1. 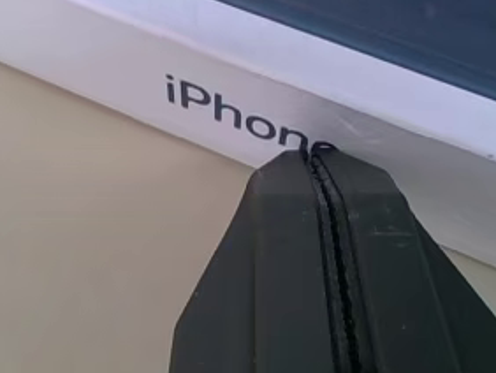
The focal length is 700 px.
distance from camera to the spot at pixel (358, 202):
7.8 cm.
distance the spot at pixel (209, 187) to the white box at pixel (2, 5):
4.6 cm.
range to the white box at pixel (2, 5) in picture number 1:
10.6 cm.
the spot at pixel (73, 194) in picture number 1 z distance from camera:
12.3 cm.
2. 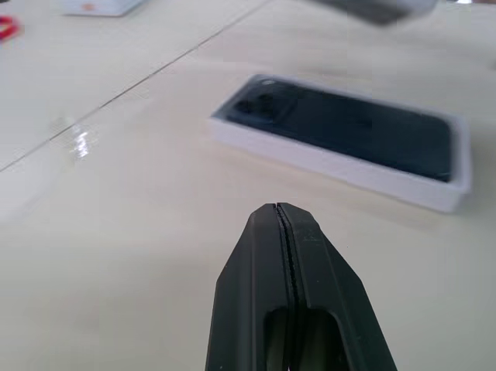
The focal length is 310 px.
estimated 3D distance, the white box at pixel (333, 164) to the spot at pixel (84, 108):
24.3 cm.
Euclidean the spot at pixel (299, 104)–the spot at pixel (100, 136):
17.0 cm.
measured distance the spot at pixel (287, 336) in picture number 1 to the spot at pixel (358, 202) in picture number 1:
2.1 cm.
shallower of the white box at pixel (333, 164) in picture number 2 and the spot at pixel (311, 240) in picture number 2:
The spot at pixel (311, 240) in picture number 2.
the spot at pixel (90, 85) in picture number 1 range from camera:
11.5 cm.
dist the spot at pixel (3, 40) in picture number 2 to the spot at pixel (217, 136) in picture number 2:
41.2 cm.
